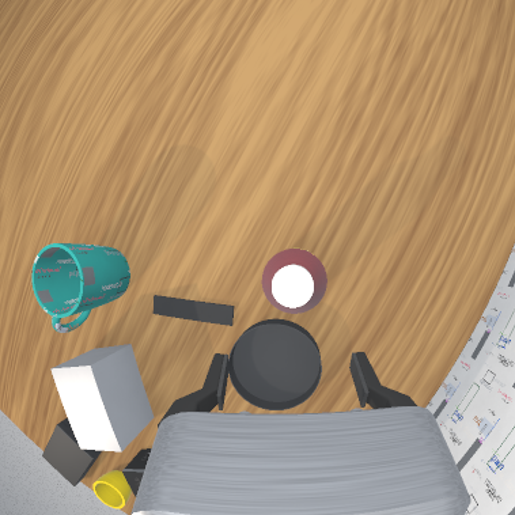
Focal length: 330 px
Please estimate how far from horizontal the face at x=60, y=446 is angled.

0°

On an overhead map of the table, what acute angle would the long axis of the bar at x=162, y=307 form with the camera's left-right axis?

5°

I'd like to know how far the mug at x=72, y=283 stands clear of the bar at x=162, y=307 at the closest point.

38 mm

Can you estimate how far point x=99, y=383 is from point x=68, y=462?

235 mm

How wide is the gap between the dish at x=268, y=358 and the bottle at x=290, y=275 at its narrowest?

25 mm

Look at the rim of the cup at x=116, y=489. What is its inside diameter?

47 mm

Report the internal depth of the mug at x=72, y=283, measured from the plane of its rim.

90 mm

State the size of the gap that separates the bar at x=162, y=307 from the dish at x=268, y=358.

14 mm

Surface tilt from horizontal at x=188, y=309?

1°

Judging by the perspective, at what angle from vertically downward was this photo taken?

9°

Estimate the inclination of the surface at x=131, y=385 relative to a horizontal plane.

90°

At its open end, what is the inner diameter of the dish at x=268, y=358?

97 mm

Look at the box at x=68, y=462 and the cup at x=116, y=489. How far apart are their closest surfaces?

23 mm

